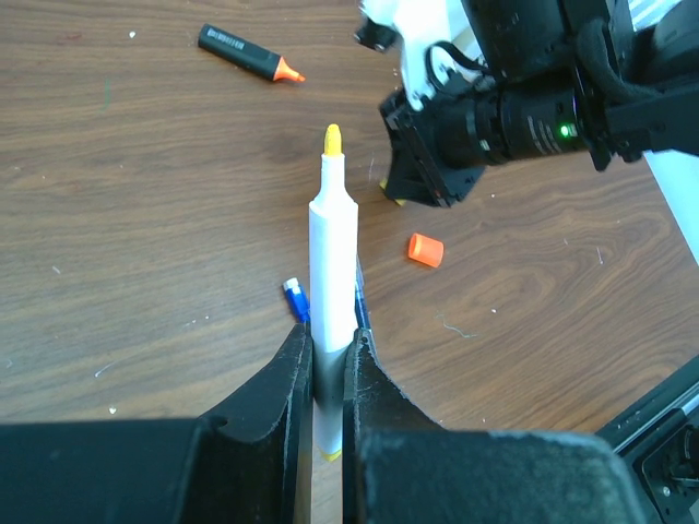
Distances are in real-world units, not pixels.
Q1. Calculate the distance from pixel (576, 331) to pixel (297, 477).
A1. 483 mm

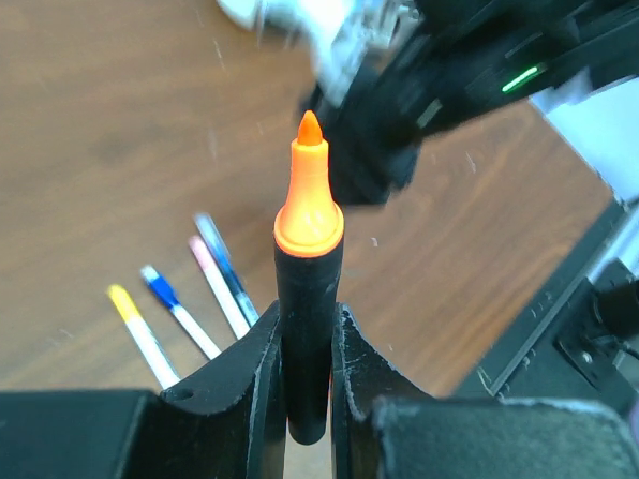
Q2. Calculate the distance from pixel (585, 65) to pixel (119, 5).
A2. 473 mm

